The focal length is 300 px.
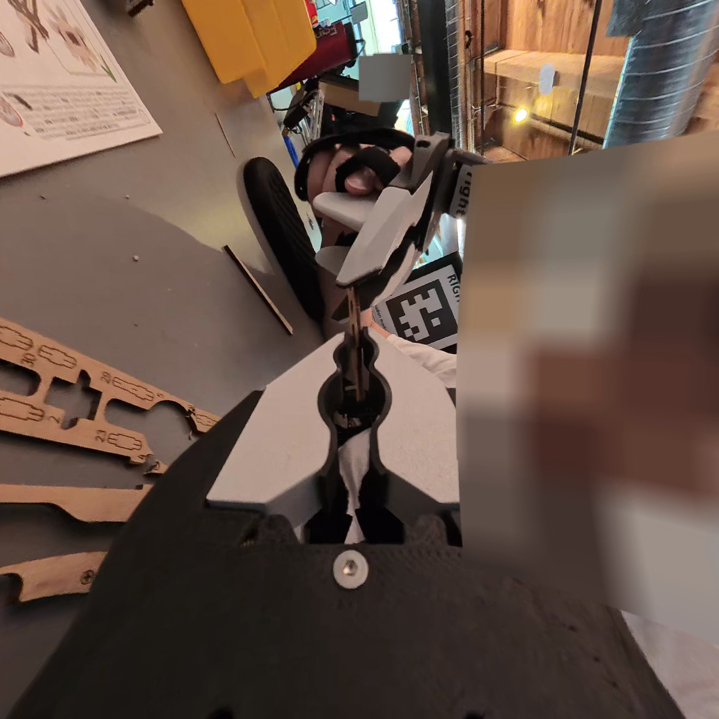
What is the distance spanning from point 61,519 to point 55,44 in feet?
0.593

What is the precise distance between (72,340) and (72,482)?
4.4 cm

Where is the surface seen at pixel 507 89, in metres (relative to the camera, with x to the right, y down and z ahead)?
(2.250, -4.098, 4.582)

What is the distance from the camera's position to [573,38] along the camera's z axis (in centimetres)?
328.3

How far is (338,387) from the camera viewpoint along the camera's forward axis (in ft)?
0.341

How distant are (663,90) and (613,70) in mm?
1357

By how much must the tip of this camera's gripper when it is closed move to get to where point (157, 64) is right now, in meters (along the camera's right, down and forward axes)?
(-0.131, -0.177, 0.043)

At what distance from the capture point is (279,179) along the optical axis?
354mm

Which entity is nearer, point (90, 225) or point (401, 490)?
point (401, 490)

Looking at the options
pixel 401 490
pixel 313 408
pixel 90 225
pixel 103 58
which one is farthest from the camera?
pixel 103 58

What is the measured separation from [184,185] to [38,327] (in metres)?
0.140

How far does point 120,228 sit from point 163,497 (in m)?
0.123

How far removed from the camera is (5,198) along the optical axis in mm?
91

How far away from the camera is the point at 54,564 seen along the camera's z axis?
0.244 ft

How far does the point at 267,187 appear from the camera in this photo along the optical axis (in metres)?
0.300

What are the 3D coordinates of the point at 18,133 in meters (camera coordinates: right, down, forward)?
(-0.110, -0.073, 0.098)

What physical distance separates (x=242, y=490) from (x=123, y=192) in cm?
15.1

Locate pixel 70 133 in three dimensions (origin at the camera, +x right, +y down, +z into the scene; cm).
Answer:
(-11.2, -8.8, 11.7)

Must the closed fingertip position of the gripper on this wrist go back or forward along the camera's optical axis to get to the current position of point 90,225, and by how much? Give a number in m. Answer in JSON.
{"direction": "back", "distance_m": 0.037}

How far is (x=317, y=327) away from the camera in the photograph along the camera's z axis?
0.417m

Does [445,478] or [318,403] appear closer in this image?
[445,478]

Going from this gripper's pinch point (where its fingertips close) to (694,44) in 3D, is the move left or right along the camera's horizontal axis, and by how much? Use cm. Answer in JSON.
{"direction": "right", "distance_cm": 175.5}

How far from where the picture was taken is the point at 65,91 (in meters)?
0.120

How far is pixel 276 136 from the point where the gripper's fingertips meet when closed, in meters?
0.515

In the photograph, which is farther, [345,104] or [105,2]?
[345,104]

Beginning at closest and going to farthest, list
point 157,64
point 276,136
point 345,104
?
1. point 157,64
2. point 276,136
3. point 345,104

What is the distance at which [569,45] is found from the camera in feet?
11.017
